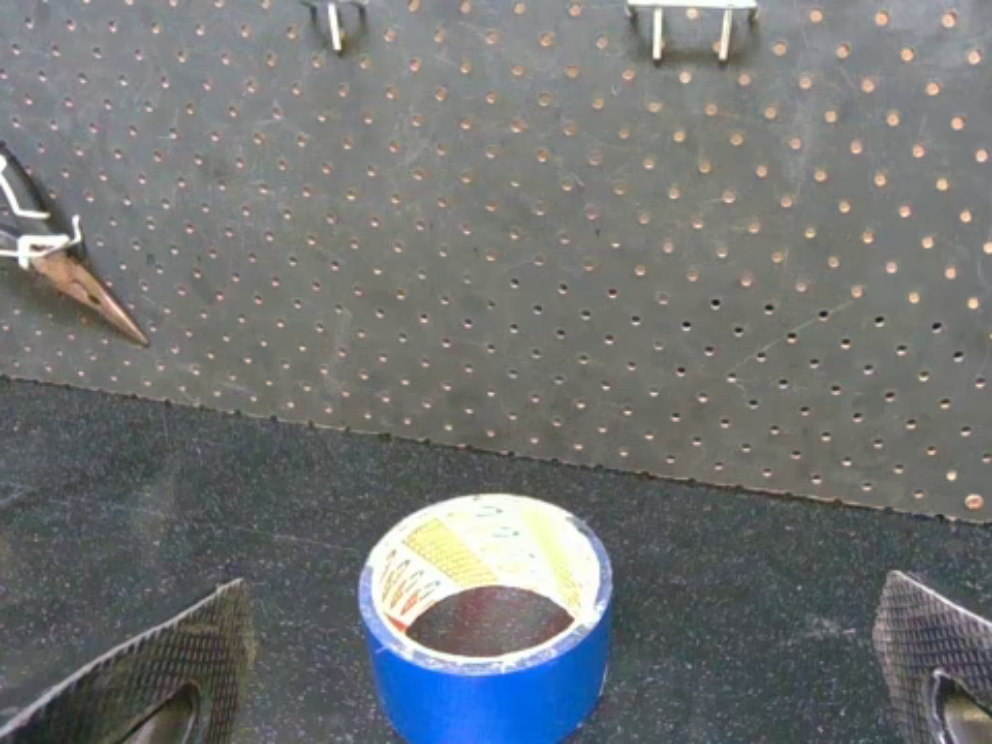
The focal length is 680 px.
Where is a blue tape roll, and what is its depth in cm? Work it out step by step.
Position in the image: (517, 695)
Opposite edges: (362, 618), (610, 618)
Size in the image = 610 − 362 = 248 px
Physical size ≈ 8.6 cm
Depth = focal length × physical size / size in the image = 680 × 8.6 / 248 = 23.6 cm
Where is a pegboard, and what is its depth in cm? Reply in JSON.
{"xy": [825, 267], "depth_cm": 31.4}
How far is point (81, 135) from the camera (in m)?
0.376
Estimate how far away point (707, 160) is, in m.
0.307
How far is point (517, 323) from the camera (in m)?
0.361
